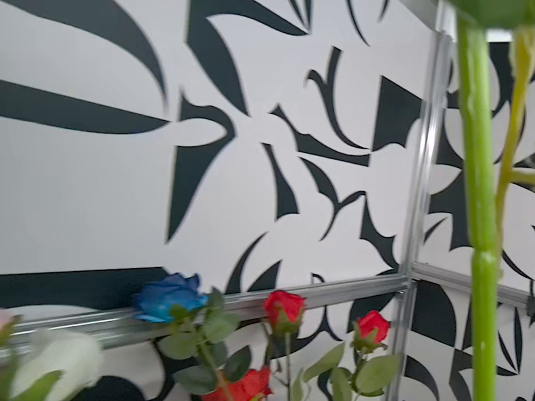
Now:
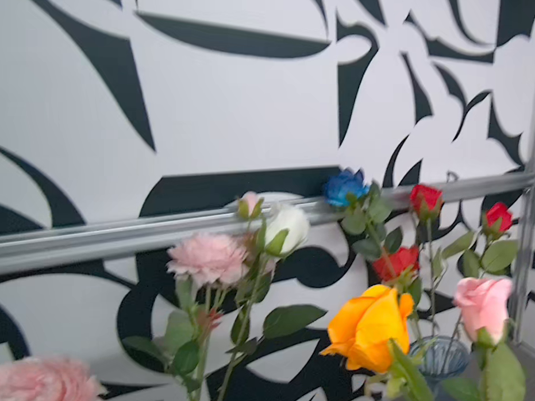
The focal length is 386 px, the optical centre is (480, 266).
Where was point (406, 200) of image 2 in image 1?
[258, 310]
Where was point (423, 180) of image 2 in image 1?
[280, 285]
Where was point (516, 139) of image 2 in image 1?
[390, 240]
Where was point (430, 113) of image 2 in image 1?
[295, 210]
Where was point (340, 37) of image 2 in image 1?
[184, 118]
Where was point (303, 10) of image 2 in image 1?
[134, 81]
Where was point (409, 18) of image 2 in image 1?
[276, 111]
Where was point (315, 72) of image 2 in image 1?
[142, 152]
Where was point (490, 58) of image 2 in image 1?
[365, 161]
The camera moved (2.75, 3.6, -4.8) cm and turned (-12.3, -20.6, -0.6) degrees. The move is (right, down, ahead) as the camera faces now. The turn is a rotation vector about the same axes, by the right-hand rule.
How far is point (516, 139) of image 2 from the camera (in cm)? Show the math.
Same point in image 1: (390, 240)
Lens distortion: small, but non-square pixels can throw off triangulation
Estimated depth ≈ 89.9 cm
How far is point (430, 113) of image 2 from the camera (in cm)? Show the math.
Same point in image 1: (295, 210)
Lens distortion: small, but non-square pixels can throw off triangulation
Estimated depth ≈ 71.6 cm
